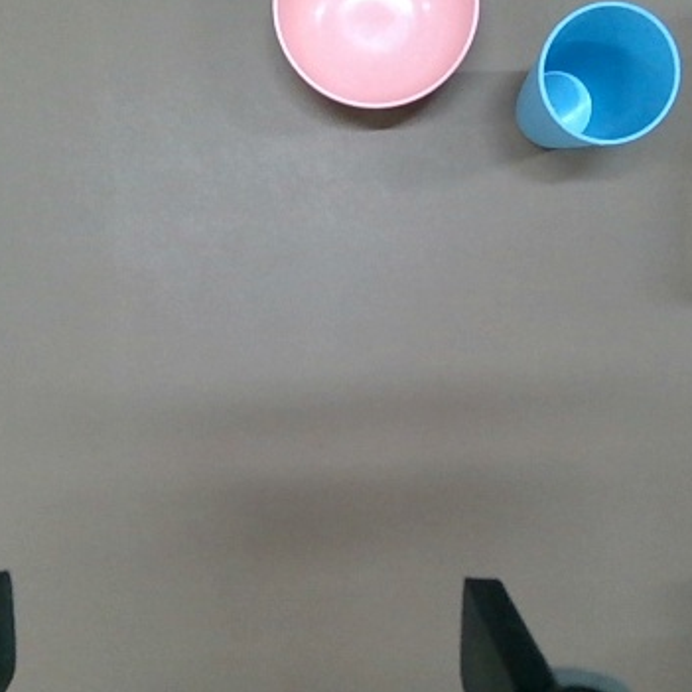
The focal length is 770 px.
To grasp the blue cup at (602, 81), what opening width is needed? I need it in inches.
3.5 in
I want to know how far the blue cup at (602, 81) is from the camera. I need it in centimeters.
53.0 cm
